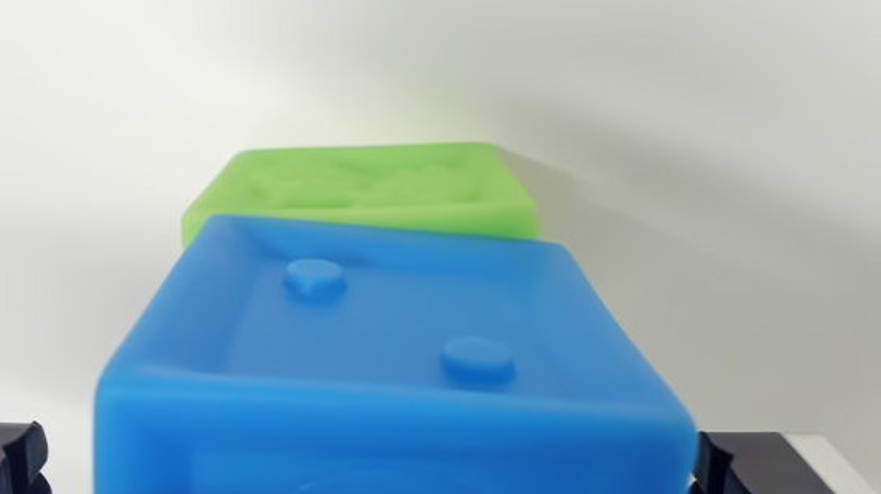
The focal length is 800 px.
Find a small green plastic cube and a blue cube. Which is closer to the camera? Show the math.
Small green plastic cube: at (455, 186), depth ≈ 13.4 cm
Blue cube: at (360, 421), depth ≈ 7.2 cm
Comparison: 7.2 < 13.4
Answer: blue cube
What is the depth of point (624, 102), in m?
0.164
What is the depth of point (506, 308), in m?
0.095
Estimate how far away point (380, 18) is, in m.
0.159
